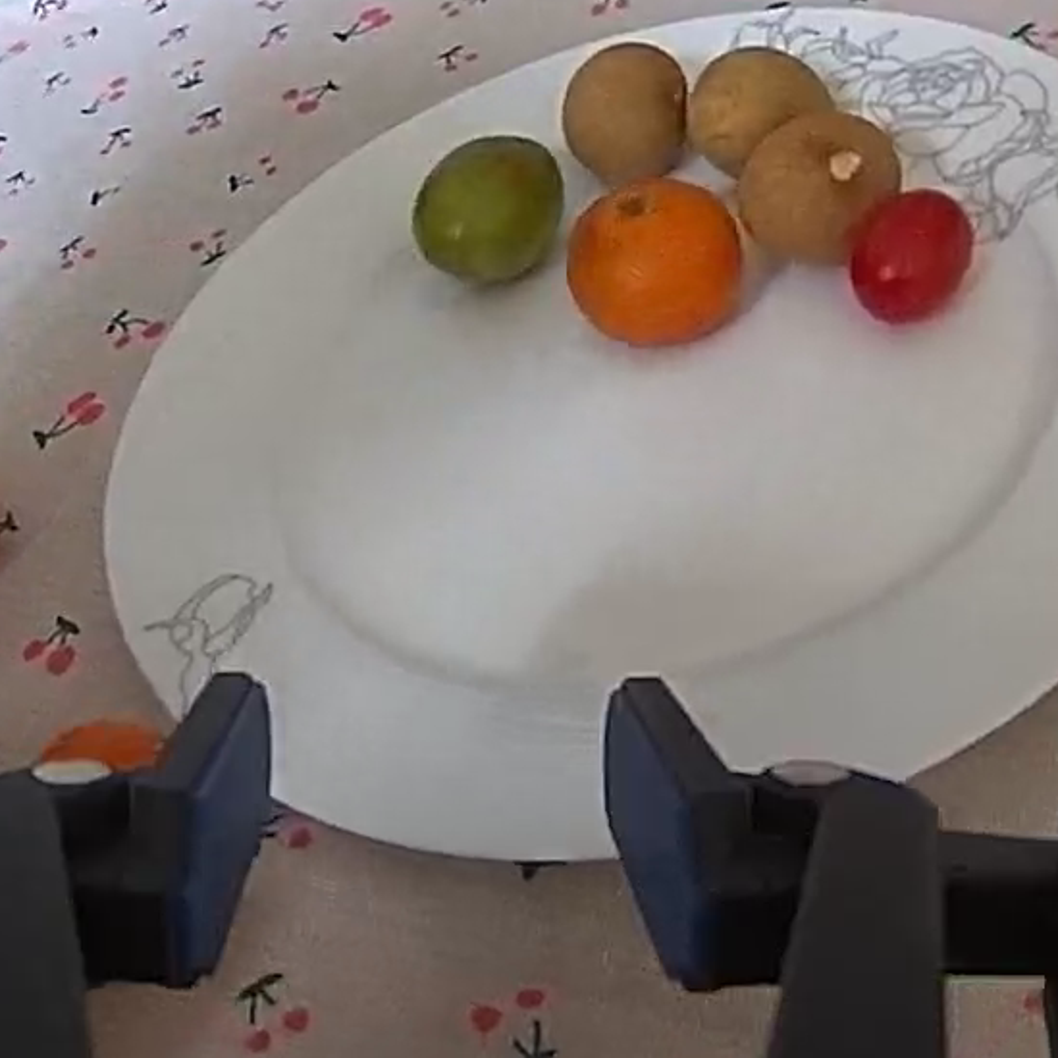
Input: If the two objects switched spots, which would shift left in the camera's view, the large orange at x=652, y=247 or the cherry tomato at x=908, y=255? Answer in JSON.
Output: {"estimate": "the cherry tomato"}
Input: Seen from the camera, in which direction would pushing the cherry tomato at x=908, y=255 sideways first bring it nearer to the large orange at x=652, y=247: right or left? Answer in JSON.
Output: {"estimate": "left"}
